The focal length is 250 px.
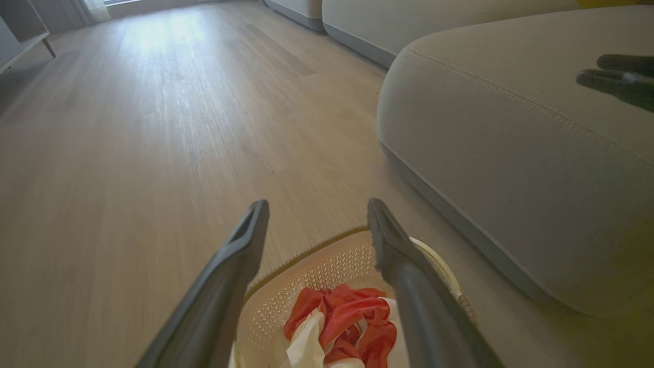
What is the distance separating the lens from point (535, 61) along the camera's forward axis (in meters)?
0.370

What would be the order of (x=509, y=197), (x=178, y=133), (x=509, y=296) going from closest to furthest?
1. (x=509, y=197)
2. (x=509, y=296)
3. (x=178, y=133)

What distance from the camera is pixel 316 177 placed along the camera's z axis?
0.708m

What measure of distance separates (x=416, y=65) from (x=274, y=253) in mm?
483

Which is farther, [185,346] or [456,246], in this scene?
[456,246]

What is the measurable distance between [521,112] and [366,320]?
355mm

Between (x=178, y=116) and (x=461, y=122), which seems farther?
(x=178, y=116)

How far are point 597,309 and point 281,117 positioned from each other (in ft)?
2.993

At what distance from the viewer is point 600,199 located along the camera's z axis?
278 millimetres

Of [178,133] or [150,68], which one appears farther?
[150,68]

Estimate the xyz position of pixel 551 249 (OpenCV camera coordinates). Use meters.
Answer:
(0.318, 0.103, 0.342)

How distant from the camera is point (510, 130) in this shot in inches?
13.96

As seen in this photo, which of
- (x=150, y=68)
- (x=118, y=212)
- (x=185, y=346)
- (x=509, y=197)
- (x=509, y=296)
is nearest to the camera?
(x=185, y=346)

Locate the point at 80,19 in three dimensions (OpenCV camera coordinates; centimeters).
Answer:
(-218.4, -140.4, 210.1)

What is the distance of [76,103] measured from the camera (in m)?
1.087

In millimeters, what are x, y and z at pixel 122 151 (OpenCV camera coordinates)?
(-673, -83, 817)

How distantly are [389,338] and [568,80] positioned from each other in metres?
0.426

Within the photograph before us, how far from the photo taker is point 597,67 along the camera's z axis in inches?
13.32

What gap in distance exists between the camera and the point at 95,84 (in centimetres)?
123.3

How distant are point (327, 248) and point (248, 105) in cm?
78.2

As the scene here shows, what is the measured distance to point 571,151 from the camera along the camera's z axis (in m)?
0.296

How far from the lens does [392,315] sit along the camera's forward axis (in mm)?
333

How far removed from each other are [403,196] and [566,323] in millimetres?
393
